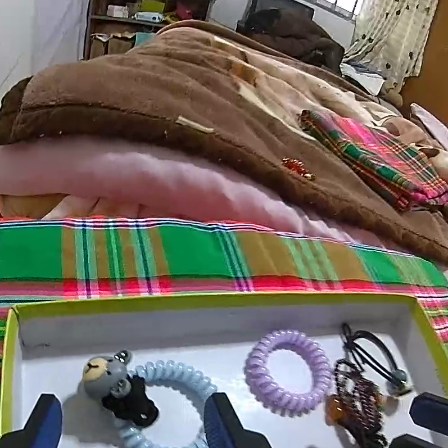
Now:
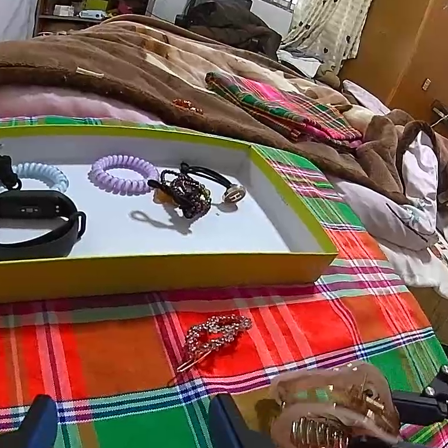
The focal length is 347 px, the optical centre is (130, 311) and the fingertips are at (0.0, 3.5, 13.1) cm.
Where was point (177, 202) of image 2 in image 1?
[350, 422]
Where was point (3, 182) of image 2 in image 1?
[133, 423]
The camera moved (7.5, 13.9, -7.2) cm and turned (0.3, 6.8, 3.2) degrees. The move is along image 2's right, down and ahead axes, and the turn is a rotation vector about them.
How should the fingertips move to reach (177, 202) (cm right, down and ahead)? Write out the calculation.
Match in image 1: (350, 422)
Lens distortion: too large to triangulate
Depth by eye ≈ 24.2 cm
Right of the camera ≈ 3.4 cm
Down from the camera ≈ -8.0 cm
From the fingertips = (right, down, depth) − fingertips = (3.4, -8.0, 24.2) − (0.0, 3.5, 13.1) = (3.4, -11.5, 11.1) cm
Would the fingertips close on that exact spot? no
